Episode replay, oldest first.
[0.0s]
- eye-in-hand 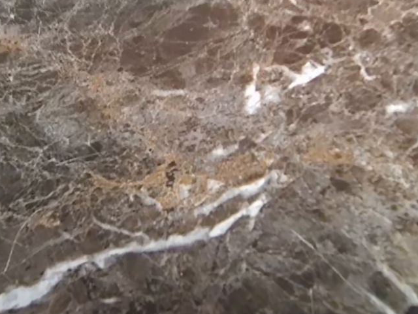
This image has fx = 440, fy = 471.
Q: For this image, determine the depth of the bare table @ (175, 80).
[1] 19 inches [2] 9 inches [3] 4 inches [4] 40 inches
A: 2
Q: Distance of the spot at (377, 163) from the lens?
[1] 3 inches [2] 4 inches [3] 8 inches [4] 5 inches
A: 3
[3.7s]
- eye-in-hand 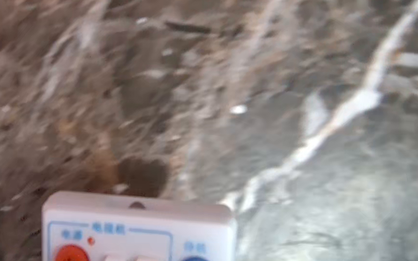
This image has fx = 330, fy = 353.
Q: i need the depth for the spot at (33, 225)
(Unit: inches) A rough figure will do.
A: 4 inches
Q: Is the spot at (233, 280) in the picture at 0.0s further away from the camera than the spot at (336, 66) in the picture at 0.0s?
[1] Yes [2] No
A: 2
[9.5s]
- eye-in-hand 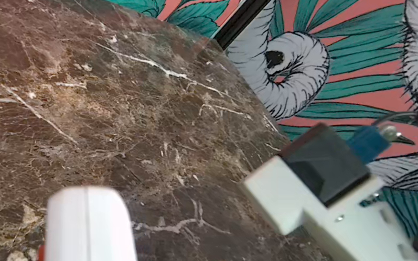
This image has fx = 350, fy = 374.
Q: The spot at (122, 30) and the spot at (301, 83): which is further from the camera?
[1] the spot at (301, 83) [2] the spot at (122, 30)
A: 1
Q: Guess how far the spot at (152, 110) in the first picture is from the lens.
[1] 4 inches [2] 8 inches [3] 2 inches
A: 2
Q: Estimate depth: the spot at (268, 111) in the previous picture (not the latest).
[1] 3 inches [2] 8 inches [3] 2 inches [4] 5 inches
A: 4
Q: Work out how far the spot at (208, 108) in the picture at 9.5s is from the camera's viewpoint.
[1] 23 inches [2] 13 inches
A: 1
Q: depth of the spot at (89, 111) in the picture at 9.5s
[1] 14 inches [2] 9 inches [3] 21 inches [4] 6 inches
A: 1
